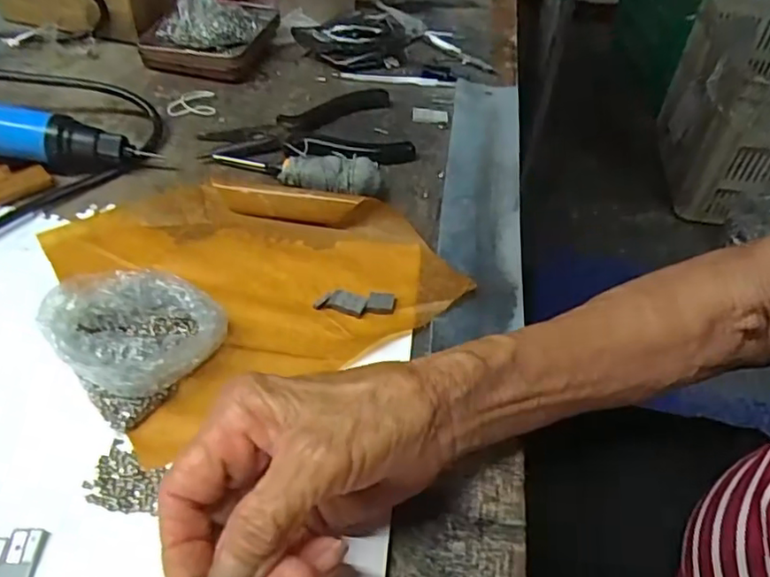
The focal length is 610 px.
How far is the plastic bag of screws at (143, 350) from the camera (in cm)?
30.9
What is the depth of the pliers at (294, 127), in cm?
46.4
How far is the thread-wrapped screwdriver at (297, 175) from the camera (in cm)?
41.6
